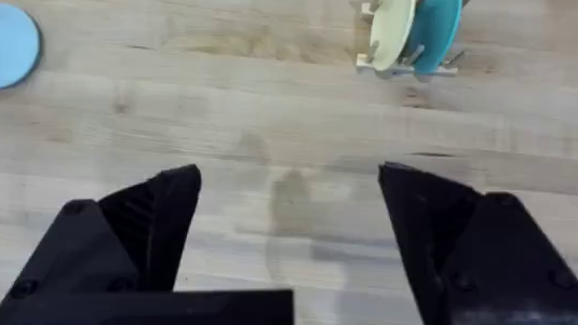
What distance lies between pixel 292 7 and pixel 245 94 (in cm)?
13.2

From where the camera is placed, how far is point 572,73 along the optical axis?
506mm

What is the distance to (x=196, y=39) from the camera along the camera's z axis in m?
0.513

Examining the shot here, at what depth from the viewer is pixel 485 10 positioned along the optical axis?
0.511 metres

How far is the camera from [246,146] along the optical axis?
0.506 meters

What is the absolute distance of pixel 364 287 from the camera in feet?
1.626

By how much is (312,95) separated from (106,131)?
27.1 centimetres

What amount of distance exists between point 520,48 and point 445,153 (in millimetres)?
172

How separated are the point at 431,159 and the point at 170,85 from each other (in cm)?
34.9

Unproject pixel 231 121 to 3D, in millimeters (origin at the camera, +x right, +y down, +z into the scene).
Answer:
(-74, -53, 508)

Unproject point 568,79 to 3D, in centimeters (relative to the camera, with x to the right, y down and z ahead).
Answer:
(36.0, -10.7, 50.5)

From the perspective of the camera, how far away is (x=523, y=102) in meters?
0.505

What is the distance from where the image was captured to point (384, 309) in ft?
1.621

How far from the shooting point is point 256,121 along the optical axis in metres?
0.507

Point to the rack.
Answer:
(405, 62)
